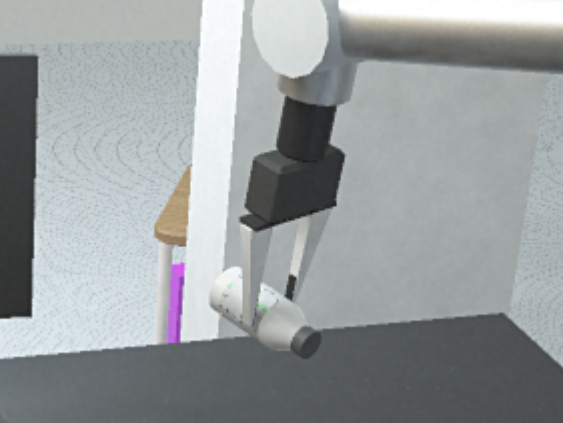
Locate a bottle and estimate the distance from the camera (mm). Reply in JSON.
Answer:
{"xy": [269, 315], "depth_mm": 1405}

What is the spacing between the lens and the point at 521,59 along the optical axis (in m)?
1.124

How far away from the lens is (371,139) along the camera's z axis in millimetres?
2397

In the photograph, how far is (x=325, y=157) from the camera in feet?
4.453

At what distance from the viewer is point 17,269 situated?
1.653 meters
